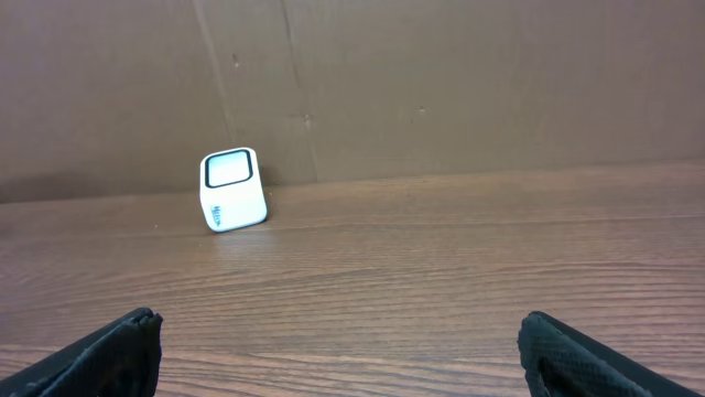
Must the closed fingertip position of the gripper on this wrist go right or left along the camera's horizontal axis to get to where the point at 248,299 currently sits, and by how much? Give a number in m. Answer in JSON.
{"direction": "left", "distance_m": 0.110}

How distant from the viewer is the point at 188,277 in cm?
44.3

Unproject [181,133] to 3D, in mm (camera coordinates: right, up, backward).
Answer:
(-314, 118, -665)

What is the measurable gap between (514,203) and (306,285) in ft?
1.005

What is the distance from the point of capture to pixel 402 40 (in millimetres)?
531

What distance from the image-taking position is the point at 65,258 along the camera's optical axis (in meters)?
0.529

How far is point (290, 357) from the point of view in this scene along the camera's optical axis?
0.311 meters

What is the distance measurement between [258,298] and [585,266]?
0.343m

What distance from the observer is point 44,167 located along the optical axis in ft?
2.511

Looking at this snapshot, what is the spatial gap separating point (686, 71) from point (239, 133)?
0.684m

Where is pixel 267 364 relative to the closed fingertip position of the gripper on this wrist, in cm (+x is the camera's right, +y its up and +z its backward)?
(-7.1, -11.0, -21.3)

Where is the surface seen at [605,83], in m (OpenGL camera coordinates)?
(0.370, 0.165, -0.512)

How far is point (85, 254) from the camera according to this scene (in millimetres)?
531

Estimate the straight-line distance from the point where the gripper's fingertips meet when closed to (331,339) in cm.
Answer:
24.8

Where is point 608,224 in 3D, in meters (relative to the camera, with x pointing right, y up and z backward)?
(0.307, -0.032, -0.419)

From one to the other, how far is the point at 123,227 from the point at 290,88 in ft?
1.192

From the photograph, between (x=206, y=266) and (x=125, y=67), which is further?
(x=125, y=67)

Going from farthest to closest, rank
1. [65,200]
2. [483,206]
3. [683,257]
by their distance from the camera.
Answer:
[65,200]
[483,206]
[683,257]

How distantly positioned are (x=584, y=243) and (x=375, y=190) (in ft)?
0.991

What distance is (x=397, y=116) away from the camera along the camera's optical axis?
1.908ft

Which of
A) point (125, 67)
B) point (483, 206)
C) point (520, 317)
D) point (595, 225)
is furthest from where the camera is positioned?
point (125, 67)

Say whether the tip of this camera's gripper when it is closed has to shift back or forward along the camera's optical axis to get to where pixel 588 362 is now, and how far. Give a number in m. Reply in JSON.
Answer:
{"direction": "back", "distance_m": 0.026}

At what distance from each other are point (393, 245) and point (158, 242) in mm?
355

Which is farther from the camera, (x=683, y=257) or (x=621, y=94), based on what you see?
(x=621, y=94)

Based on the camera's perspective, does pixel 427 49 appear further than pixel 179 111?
No

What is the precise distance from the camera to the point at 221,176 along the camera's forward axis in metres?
0.543

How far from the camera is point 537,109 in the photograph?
0.542m
